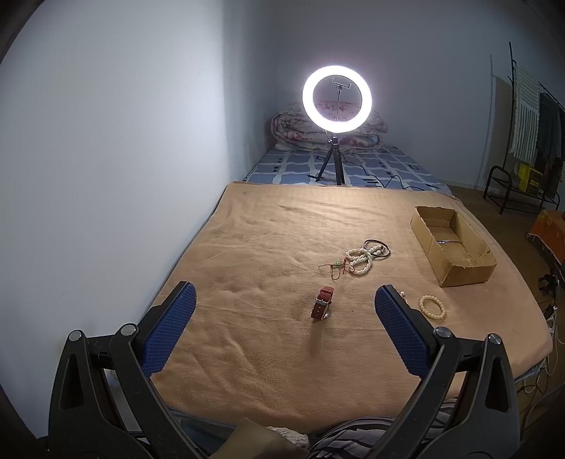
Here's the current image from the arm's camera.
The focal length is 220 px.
how far away is the surface at x=274, y=223 from the camera in this shot
(in inches) Number only.
23.7
How do the surface at x=252, y=326 and the surface at x=398, y=194 compare, which is closer to the camera?
surface at x=252, y=326
Please report the distance between the lens and the surface at x=192, y=295. (in inches) Number only.
4.1
Does the surface at x=356, y=168 lie beyond 20 inches of the camera?
Yes.
